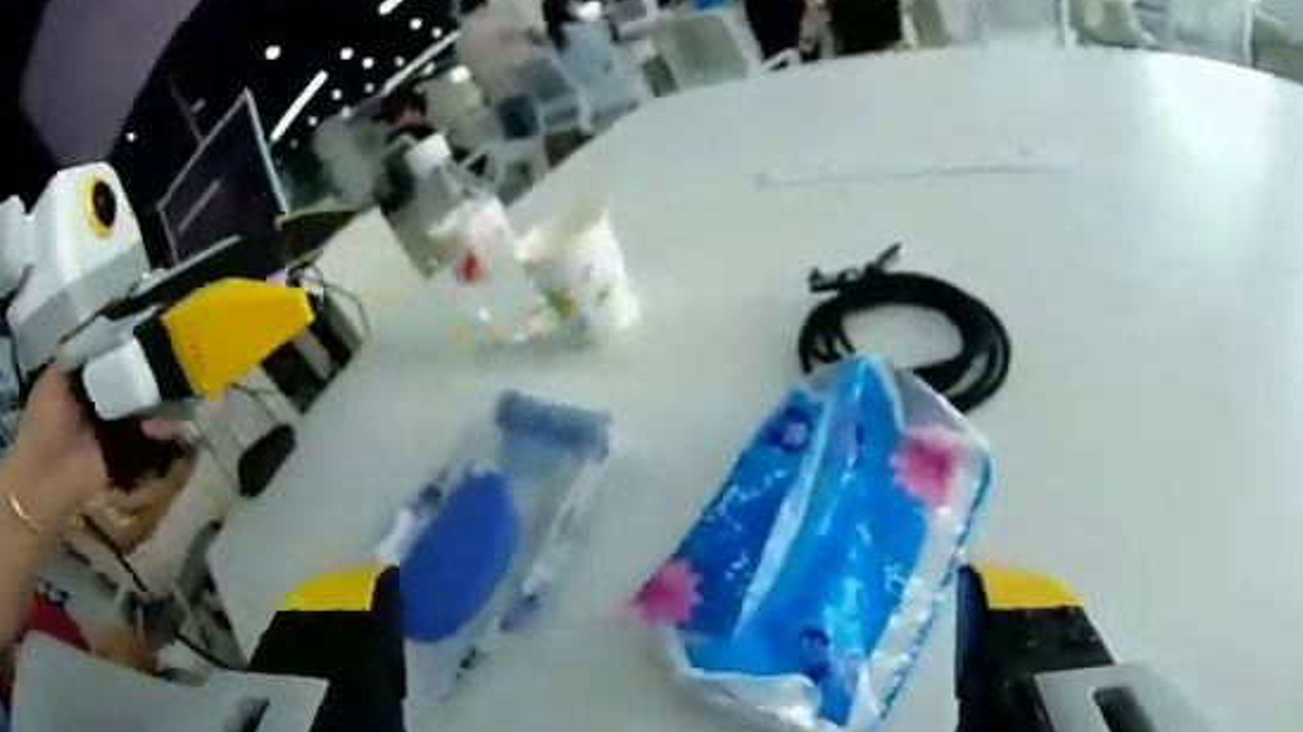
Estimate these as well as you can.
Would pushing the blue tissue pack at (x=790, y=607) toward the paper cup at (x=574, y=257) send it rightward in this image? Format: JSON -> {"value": "no"}
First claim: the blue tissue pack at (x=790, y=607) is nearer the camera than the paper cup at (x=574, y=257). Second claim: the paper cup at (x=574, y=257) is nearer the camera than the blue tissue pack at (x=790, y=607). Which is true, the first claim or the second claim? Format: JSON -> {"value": "the first claim"}
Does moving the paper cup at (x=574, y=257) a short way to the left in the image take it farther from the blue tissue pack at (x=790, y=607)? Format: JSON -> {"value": "yes"}
